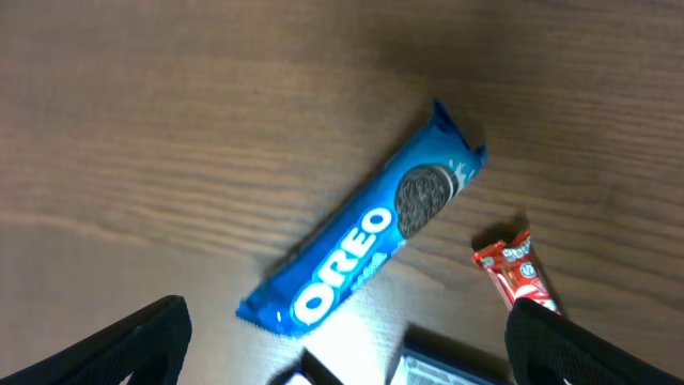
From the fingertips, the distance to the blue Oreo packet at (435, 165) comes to 11.8 cm.
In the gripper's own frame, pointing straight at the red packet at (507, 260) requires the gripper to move down.
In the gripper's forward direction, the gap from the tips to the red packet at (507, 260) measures 10.3 cm.
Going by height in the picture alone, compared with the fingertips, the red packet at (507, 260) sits higher.
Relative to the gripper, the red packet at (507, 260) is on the right.
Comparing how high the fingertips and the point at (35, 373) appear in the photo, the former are higher.
